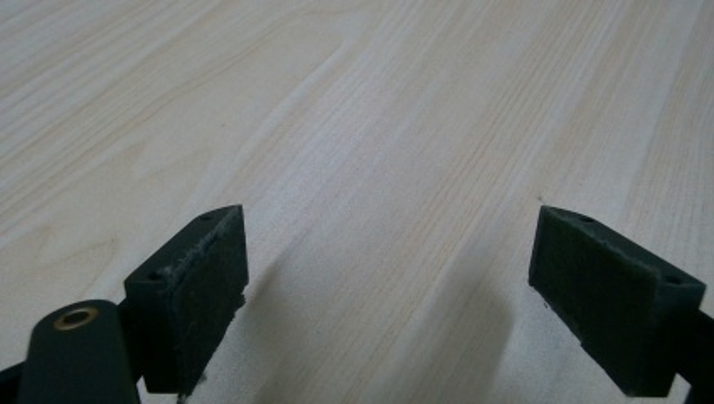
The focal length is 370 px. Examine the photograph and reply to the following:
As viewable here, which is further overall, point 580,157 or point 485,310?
point 580,157

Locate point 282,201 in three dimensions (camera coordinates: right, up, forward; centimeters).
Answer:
(-2.5, 0.0, 12.3)

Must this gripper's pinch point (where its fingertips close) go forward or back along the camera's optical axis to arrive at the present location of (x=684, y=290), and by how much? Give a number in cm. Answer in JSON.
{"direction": "back", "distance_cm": 5.3}

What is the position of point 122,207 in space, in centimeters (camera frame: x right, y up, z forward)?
(-7.8, -0.2, 12.1)

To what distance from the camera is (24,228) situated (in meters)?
0.12

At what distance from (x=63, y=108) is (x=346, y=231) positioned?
118 mm

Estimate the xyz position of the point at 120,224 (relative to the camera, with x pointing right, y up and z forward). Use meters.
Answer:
(-0.077, -0.007, 0.118)

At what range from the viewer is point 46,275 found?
11.1 cm

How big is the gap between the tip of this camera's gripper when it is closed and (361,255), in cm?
1.3

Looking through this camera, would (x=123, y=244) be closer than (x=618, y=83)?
Yes

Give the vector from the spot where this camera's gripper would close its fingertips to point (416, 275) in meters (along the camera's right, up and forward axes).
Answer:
(0.009, -0.015, 0.000)

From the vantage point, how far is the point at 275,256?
0.12m

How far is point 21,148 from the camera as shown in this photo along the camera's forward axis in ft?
0.42

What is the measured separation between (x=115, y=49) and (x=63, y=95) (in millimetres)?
28

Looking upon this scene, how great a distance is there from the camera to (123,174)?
0.413 feet

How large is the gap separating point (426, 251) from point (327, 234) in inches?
1.27

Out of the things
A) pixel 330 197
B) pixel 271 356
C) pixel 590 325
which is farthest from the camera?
pixel 330 197

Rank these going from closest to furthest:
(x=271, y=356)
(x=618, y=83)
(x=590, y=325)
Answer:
(x=590, y=325), (x=271, y=356), (x=618, y=83)

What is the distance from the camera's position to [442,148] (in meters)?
0.13

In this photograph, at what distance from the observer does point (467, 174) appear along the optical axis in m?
0.13

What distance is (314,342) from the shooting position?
0.10 meters

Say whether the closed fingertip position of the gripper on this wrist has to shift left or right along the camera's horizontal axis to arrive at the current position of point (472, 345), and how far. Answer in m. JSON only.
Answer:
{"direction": "right", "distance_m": 0.024}

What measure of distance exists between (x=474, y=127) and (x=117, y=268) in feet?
0.43

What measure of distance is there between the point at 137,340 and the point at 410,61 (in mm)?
136

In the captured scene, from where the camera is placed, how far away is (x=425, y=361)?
103mm

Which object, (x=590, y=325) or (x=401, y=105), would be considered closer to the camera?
(x=590, y=325)

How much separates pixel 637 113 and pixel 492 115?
0.06 m
